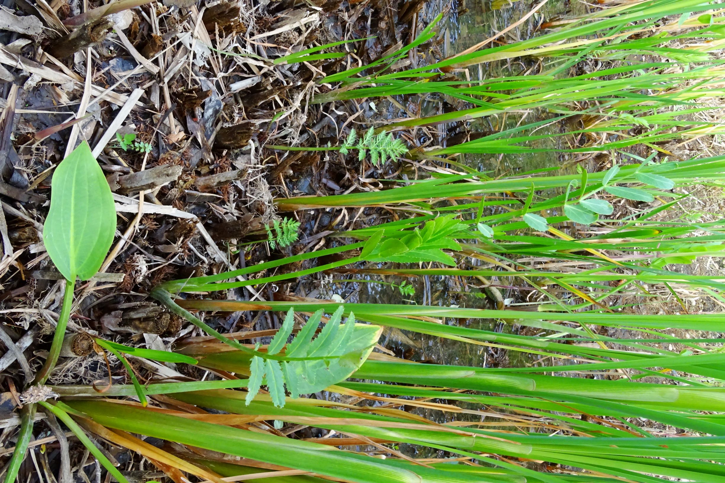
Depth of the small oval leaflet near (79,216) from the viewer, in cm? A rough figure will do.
34 cm.
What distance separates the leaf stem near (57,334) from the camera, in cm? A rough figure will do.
36 cm.
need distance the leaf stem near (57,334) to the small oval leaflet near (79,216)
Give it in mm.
82 mm.
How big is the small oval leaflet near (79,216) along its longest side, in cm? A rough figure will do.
8 cm.
